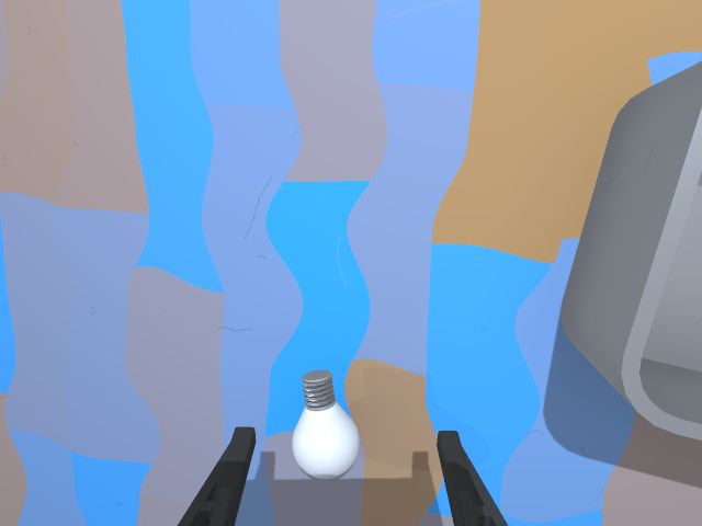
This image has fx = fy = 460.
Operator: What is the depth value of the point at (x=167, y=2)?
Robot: 212 millimetres
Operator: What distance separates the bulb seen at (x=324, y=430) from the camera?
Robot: 200 millimetres
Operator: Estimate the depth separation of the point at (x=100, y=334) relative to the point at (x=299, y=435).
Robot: 39 millimetres
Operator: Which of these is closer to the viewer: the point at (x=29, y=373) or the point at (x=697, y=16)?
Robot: The point at (x=697, y=16)
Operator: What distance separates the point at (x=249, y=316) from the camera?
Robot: 227 millimetres
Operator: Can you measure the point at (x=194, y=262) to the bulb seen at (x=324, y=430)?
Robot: 101 millimetres
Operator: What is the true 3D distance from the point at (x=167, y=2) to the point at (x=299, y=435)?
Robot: 204 millimetres
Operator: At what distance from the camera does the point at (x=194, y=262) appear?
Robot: 228 millimetres
